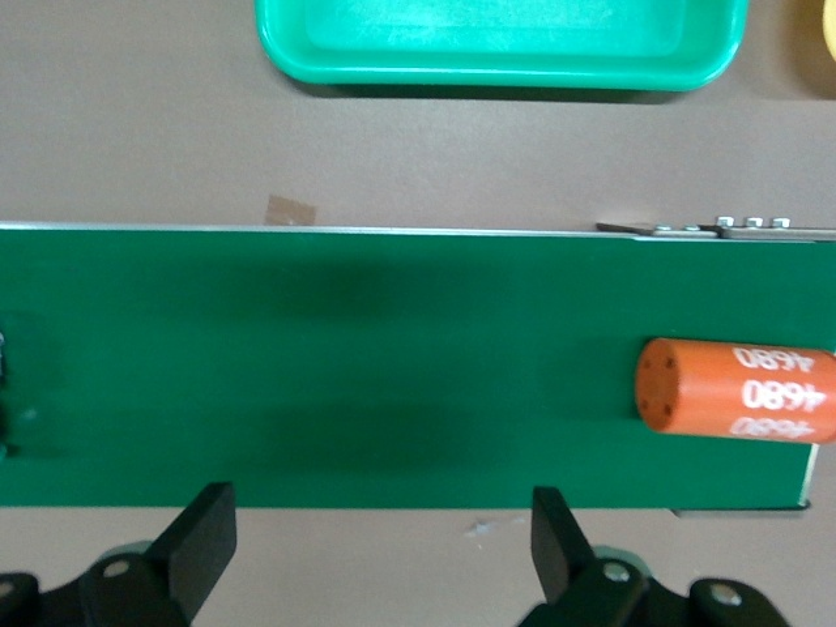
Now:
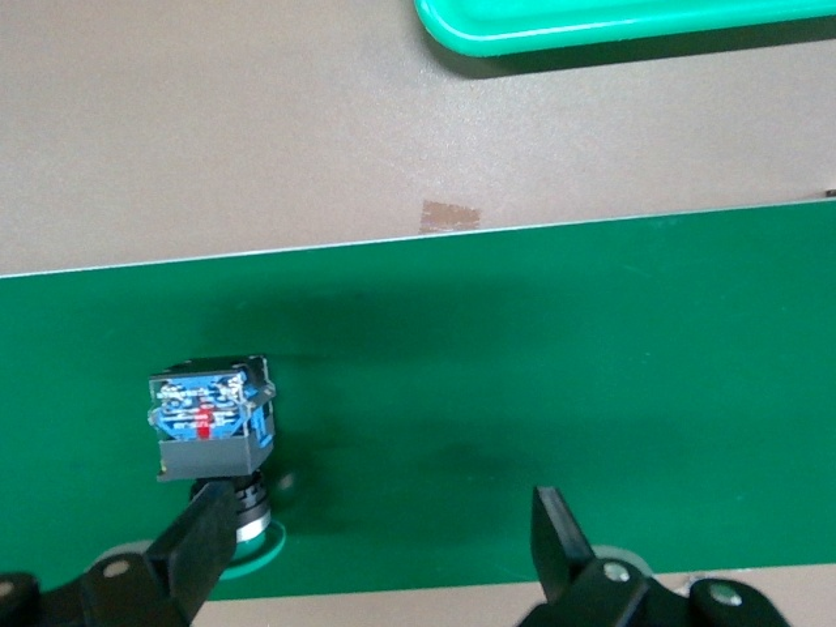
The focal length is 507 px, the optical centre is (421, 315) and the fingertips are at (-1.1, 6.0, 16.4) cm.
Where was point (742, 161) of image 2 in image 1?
[532, 191]
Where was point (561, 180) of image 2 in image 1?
[385, 190]
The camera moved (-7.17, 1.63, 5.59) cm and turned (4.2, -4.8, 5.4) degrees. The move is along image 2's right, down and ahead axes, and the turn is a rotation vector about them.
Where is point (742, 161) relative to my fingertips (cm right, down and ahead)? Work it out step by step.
Match in image 1: (532, 191)
Lens distortion: small
Corrected for the turn = (532, 191) rotated by (-4.2, 4.8, -5.4) degrees = (565, 216)
Shift in x = 565 - 742 = -177 px
Pixels from centre = 565 - 421 = 144 px
Depth = (focal length * move right - pixels from centre * move ahead) / shift = (507 * (-7.17) - 144 * 5.59) / (-177) = (-3635.19 - 804.96) / (-177) = -4440.15 / (-177) = 25.1 cm
Right of the camera ~ 16.1 cm
Down from the camera ~ -7.8 cm
Offset = (right, down, depth) - fingertips = (16.1, -7.8, 25.1) - (-1.1, 6.0, 16.4) = (17.2, -13.8, 8.7) cm
Would the fingertips close on that exact spot? no
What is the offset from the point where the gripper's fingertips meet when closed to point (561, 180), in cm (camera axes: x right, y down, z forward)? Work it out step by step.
Match in image 1: (385, 190)
Lens distortion: small
Corrected for the turn = (385, 190) rotated by (-4.2, 4.8, -5.4) degrees = (418, 231)
Shift in x = 418 - 561 = -143 px
Pixels from centre = 418 - 421 = -3 px
Depth = (focal length * move right - pixels from centre * move ahead) / shift = (507 * (-7.17) - (-3) * 5.59) / (-143) = (-3635.19 - (-16.77)) / (-143) = -3618.42 / (-143) = 25.3 cm
Right of the camera = (x - centre x) * depth / focal length = (561 - 421) * 25.3 / 507 = 7.0 cm
Down from the camera = (y - centre y) * depth / focal length = (180 - 315) * 25.3 / 507 = -6.7 cm
Offset = (right, down, depth) - fingertips = (7.0, -6.7, 25.3) - (-1.1, 6.0, 16.4) = (8.1, -12.7, 8.9) cm
Would the fingertips close on that exact spot? no
